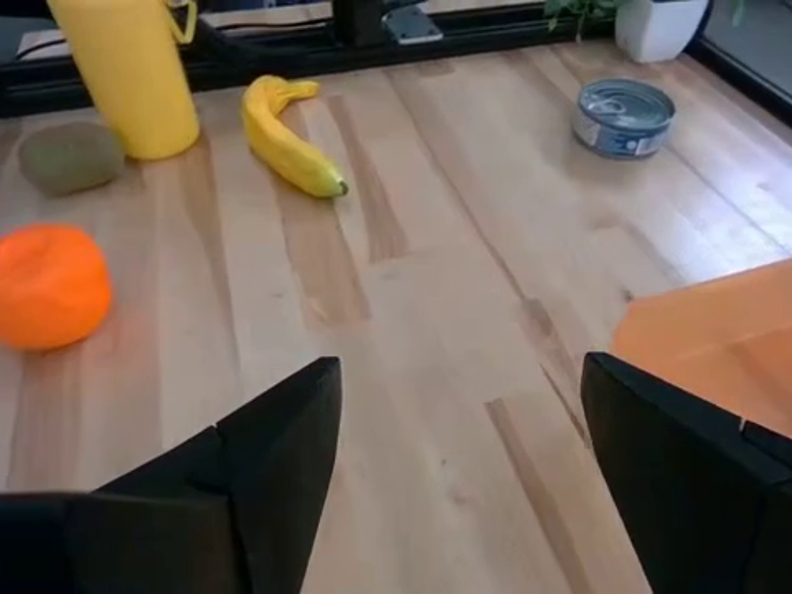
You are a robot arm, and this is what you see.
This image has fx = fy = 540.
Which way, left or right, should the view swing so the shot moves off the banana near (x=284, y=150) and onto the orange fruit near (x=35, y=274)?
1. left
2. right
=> 1.
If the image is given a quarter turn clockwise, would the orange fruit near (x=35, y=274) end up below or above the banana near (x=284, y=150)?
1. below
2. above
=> 2.
